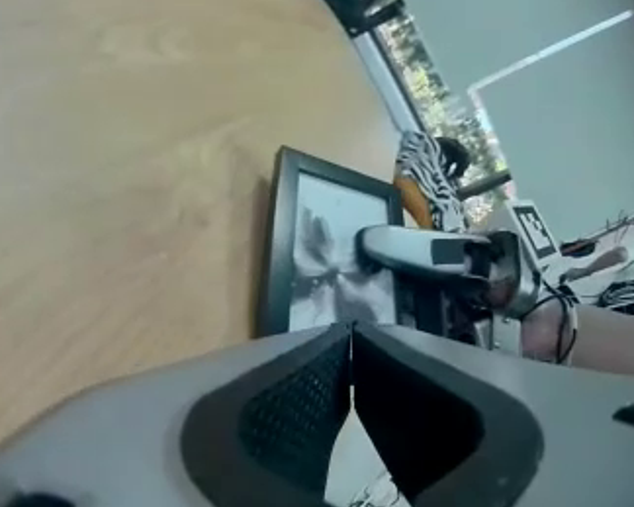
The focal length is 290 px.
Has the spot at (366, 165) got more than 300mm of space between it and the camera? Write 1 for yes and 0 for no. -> 1
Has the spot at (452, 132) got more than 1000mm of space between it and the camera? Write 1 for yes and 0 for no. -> 1
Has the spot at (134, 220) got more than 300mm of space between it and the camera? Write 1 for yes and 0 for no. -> 0
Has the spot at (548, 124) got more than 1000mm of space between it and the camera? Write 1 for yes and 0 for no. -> 1
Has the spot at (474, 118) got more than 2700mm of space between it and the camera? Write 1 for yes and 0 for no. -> 0
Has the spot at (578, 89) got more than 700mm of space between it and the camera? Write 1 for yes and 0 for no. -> 1
